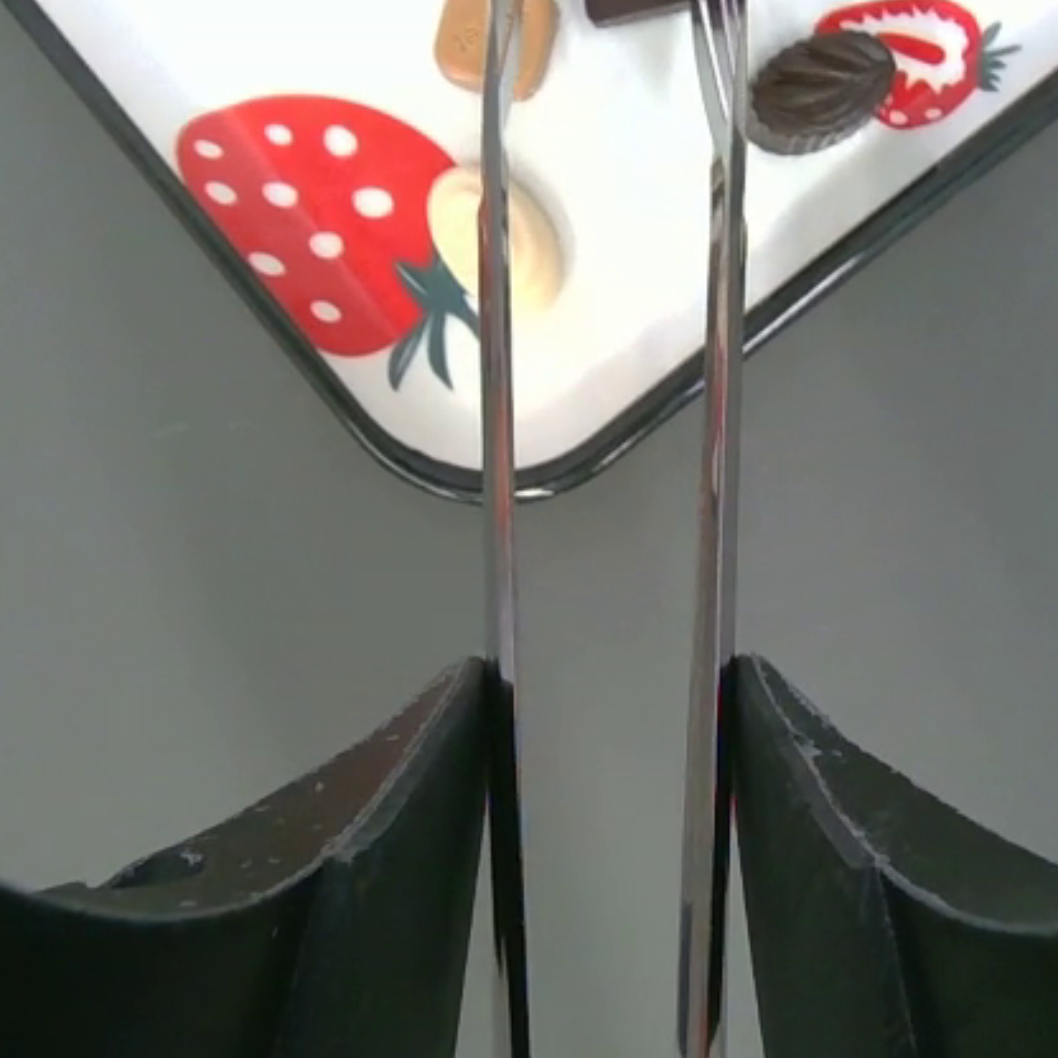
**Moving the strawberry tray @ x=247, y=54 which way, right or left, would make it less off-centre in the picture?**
right

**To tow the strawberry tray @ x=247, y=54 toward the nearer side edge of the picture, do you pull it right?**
no

